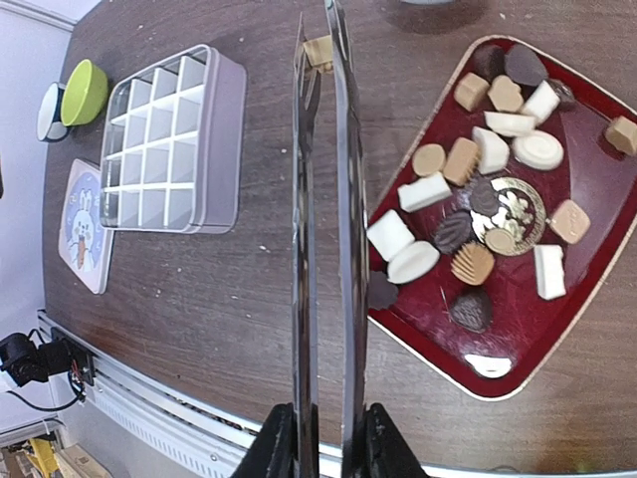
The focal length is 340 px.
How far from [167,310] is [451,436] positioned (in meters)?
0.332

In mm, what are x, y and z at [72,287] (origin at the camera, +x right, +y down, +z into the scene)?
(-458, 93, 493)

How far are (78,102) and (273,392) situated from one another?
1.843 ft

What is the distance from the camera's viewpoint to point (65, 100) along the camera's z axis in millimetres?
433

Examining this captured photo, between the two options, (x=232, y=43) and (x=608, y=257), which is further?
(x=232, y=43)

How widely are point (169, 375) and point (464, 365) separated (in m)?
0.343

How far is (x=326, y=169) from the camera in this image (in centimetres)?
28.1

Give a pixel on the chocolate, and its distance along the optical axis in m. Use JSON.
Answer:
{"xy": [479, 209], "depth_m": 0.214}

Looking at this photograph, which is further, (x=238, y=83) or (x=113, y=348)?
(x=113, y=348)

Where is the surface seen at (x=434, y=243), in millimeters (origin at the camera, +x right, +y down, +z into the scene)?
(80, 5, 234)

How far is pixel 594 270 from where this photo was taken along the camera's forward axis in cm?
18.4

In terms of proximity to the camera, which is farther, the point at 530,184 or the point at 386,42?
the point at 386,42

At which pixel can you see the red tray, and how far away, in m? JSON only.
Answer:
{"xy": [529, 329], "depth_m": 0.210}

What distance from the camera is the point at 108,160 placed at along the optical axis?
1.144 ft

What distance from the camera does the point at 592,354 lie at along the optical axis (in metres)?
0.189

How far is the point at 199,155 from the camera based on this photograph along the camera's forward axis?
27.2cm

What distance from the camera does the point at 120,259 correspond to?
0.412 metres

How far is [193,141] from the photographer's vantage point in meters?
0.293

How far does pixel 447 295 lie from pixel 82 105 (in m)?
0.535
